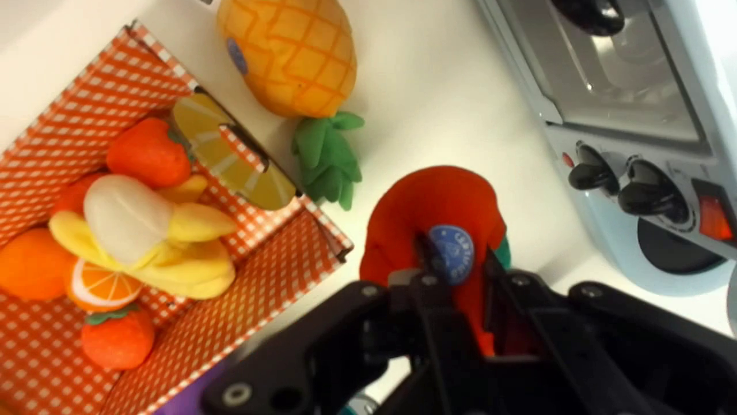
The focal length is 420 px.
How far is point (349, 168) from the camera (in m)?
0.316
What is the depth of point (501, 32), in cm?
28.9
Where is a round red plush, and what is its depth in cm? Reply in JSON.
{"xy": [444, 195], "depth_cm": 18.2}
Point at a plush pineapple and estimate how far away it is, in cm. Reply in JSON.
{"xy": [288, 35], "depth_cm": 24.8}
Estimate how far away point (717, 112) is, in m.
0.159
